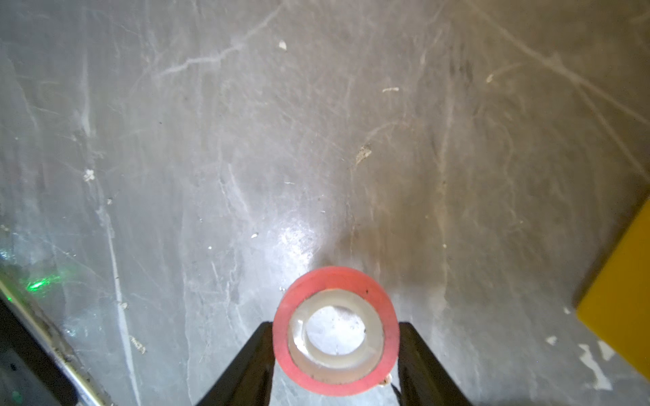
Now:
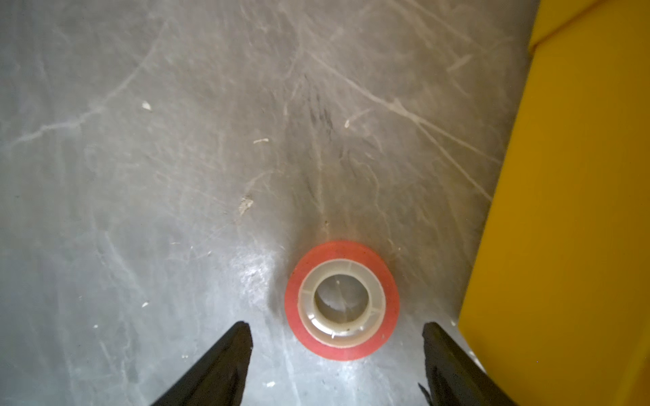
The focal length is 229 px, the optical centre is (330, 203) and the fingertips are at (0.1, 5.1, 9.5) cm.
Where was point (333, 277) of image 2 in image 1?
[440, 239]
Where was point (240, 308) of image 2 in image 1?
[340, 254]
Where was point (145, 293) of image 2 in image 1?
[255, 225]
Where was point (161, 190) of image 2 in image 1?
[284, 131]
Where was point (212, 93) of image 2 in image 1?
[349, 35]
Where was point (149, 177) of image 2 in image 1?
[275, 117]
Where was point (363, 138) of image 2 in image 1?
[505, 96]
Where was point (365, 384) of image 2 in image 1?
[452, 351]
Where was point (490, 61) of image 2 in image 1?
out of view
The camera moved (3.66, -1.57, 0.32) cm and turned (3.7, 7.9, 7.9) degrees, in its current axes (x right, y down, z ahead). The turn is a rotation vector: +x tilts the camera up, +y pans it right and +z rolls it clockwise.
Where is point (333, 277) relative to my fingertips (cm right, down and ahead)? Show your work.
Match in image 1: (440, 239)
Lens distortion: small
Without the rotation = (440, 239) rotated by (-3.7, -7.9, -7.9) degrees = (409, 239)
Shift in x = 409 - 333 = 76 px
Pixels from centre = 409 - 330 = 79 px
Depth = (focal length × move right - pixels from centre × move ahead) / shift = (229 × 3.66 - 79 × 0.32) / 76 = (838.14 - 25.28) / 76 = 812.86 / 76 = 10.7 cm
Right of the camera ≈ 0.1 cm
Down from the camera ≈ 3.2 cm
Offset = (right, down, depth) - fingertips = (0.1, 3.2, 10.7) - (0.1, 5.1, 9.5) = (0.0, -1.9, 1.2) cm
Between the fingers? no
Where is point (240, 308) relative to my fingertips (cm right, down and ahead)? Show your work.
Match in image 1: (340, 254)
Lens distortion: small
Without the rotation = (340, 254) rotated by (-3.7, -7.9, -7.9) degrees = (316, 270)
Shift in x = 316 - 240 = 76 px
Pixels from centre = 316 - 330 = -14 px
Depth = (focal length × move right - pixels from centre × move ahead) / shift = (229 × 3.66 - (-14) × 0.32) / 76 = (838.14 - (-4.48)) / 76 = 842.62 / 76 = 11.1 cm
Right of the camera ≈ -4.4 cm
Down from the camera ≈ 4.7 cm
Offset = (right, down, depth) - fingertips = (-4.4, 4.7, 11.1) - (0.1, 5.1, 9.5) = (-4.5, -0.4, 1.6) cm
Between the fingers? no
